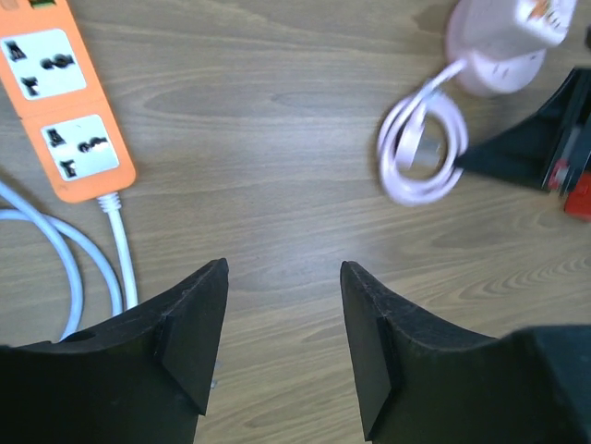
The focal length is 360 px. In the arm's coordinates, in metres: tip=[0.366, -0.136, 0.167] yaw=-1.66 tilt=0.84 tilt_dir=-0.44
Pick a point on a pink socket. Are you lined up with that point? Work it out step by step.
Pink socket: pixel (499, 74)
Going straight down, the gripper lands at: (222, 227)
Gap right in the image ≈ 0.253 m
Gap up in the image ≈ 0.135 m
Image right, in the arm's axes = (cos(yaw), sin(yaw)) = (cos(-1.66), sin(-1.66)) = (-0.089, -0.996)
Image up, in the arm's axes = (-sin(yaw), cos(yaw)) = (0.996, -0.089)
Move = gap right × image right + gap up × image up = 0.253 × (-0.089, -0.996) + 0.135 × (0.996, -0.089) = (0.112, -0.264) m
Goal = tip + move = (0.366, -0.136) + (0.112, -0.264) = (0.478, -0.400) m
Length of the move = √(0.112² + (-0.264)²) = 0.287 m
Lined up (within 0.02 m)? 0.287 ≥ 0.02, so no
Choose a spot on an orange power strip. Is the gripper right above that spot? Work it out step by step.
Orange power strip: pixel (64, 102)
Going straight down, the gripper lands at: (222, 227)
Gap right in the image ≈ -0.097 m
Gap up in the image ≈ 0.084 m
Image right, in the arm's axes = (cos(yaw), sin(yaw)) = (cos(-1.66), sin(-1.66)) = (-0.089, -0.996)
Image up, in the arm's axes = (-sin(yaw), cos(yaw)) = (0.996, -0.089)
Move = gap right × image right + gap up × image up = -0.097 × (-0.089, -0.996) + 0.084 × (0.996, -0.089) = (0.092, 0.089) m
Goal = tip + move = (0.366, -0.136) + (0.092, 0.089) = (0.458, -0.047) m
Length of the move = √(0.092² + 0.089²) = 0.128 m
Lined up (within 0.02 m)? 0.128 ≥ 0.02, so no
